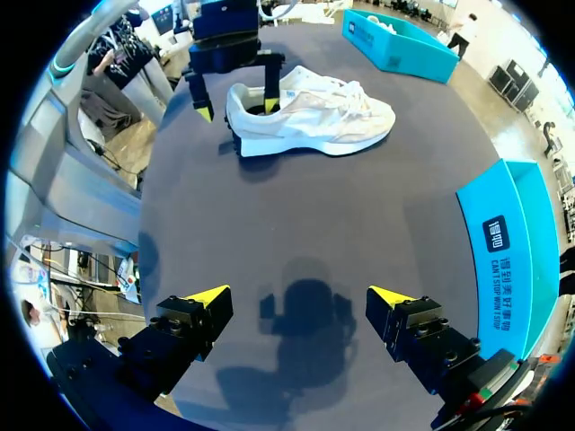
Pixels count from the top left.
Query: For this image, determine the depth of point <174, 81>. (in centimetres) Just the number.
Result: 153.8
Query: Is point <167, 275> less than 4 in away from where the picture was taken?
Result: No.
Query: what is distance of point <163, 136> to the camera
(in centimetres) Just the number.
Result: 34.9
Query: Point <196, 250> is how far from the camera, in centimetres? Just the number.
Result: 27.1
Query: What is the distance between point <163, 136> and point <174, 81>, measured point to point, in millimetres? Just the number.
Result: 2391
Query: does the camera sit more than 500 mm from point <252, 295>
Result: No.
